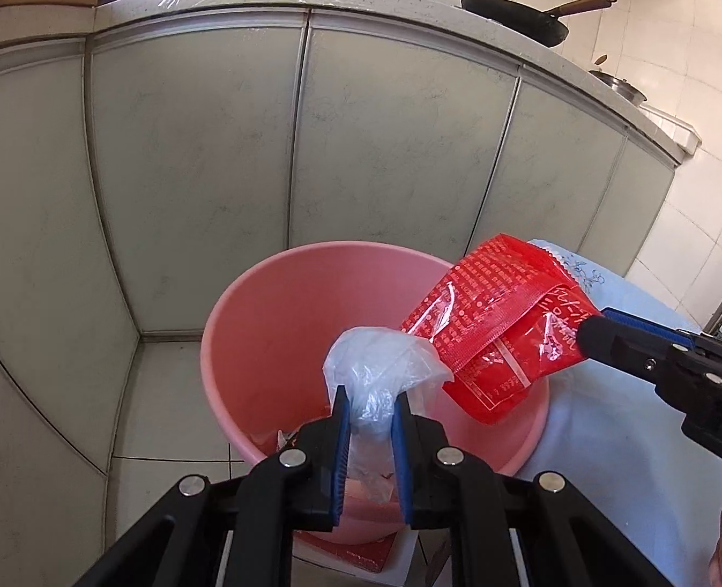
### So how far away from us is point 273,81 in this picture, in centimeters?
42.7

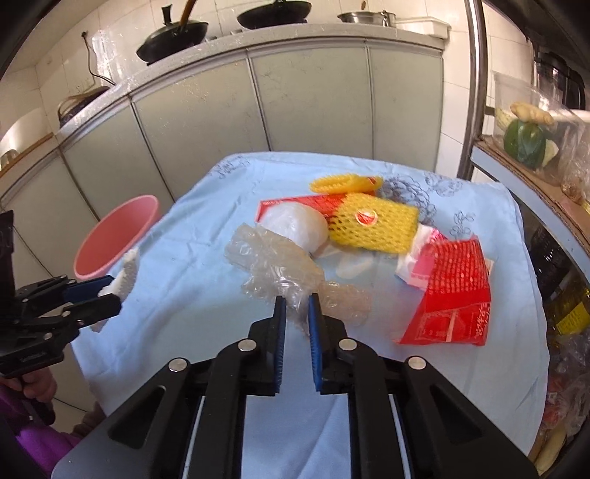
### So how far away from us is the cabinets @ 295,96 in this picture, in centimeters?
61.1

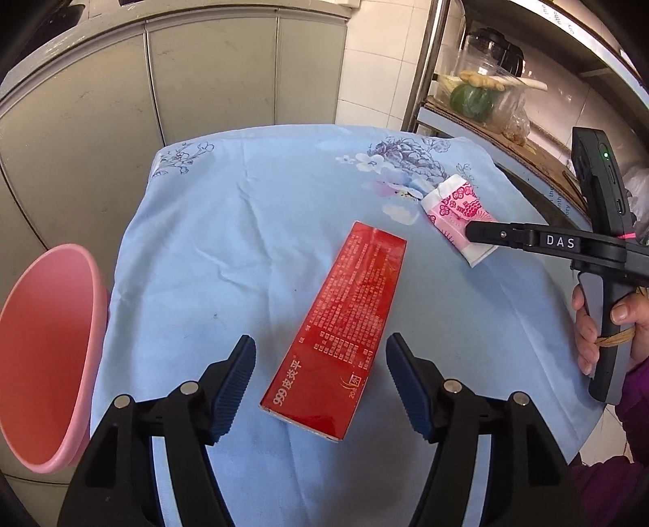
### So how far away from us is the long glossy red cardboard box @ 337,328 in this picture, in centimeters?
12.3

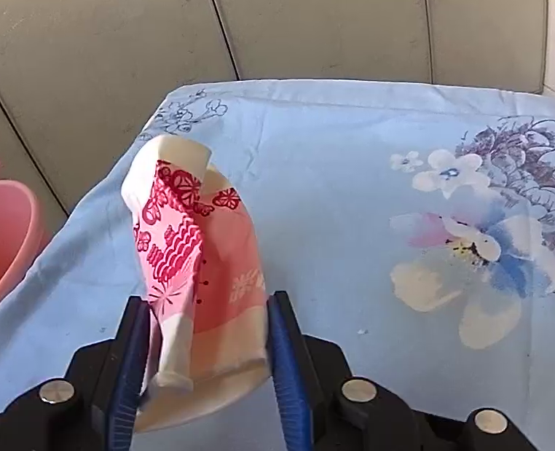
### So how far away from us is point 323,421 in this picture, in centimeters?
7.8

